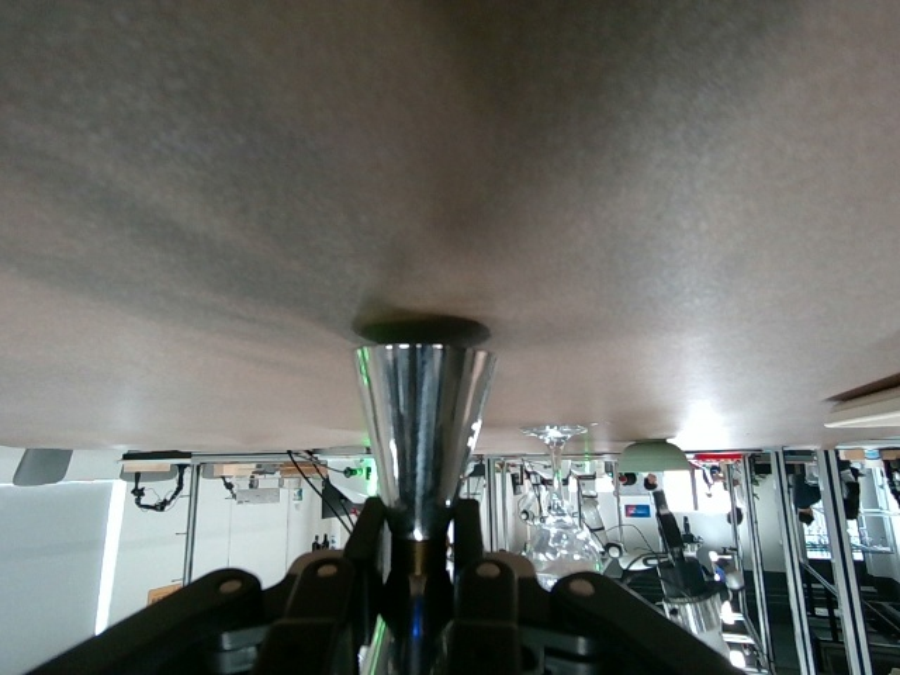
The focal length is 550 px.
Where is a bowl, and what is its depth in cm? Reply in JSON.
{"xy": [654, 459], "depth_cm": 98.7}
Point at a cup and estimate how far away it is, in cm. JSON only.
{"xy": [421, 422], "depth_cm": 13.1}
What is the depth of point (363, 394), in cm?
14.3
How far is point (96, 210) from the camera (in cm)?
7.3
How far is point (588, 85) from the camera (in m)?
0.052
